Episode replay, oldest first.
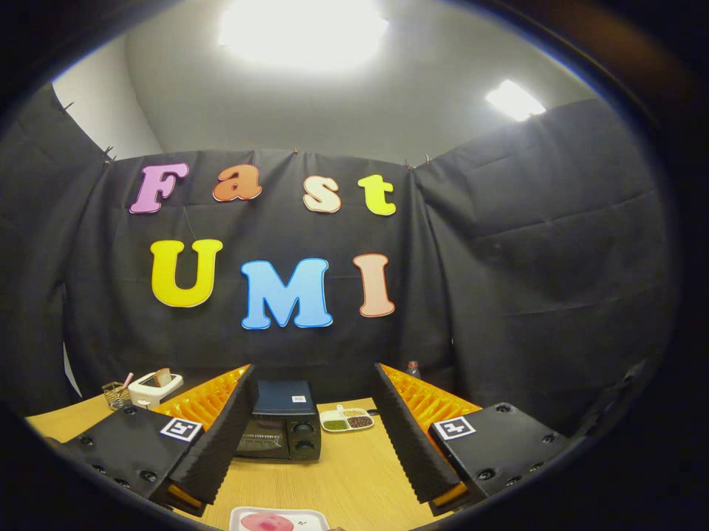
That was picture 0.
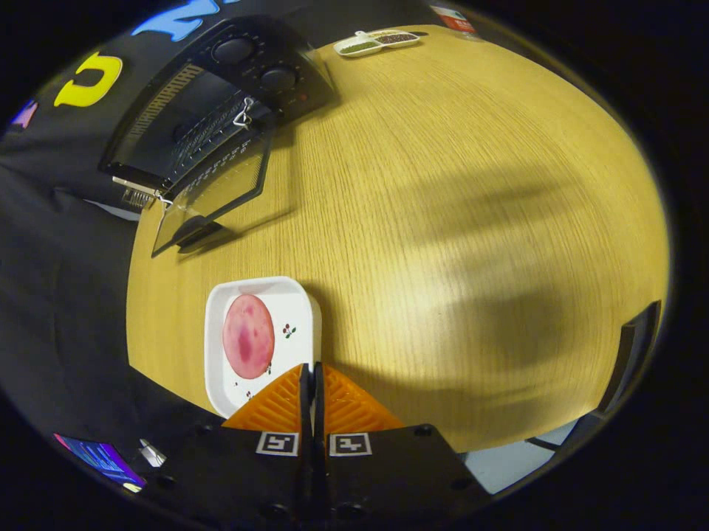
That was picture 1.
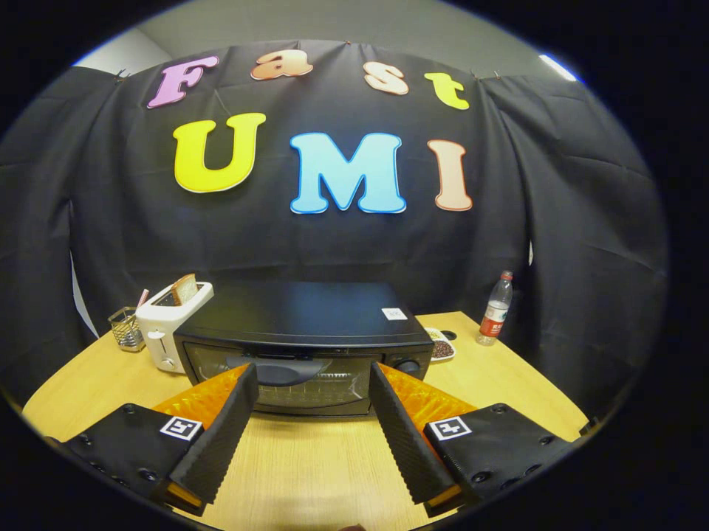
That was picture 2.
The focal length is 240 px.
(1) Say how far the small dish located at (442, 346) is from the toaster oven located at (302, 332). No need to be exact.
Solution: Approximately 0.35 m.
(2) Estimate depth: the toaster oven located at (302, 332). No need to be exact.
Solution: Approximately 0.26 m.
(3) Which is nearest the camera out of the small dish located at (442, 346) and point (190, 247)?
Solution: The small dish located at (442, 346).
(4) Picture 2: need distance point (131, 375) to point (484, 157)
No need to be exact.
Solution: Approximately 1.32 m.
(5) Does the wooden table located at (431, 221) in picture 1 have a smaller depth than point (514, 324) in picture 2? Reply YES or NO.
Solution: YES.
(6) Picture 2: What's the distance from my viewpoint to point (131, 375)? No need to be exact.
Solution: Approximately 0.26 m.
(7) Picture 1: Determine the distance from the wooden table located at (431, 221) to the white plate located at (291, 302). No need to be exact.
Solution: Approximately 0.12 m.
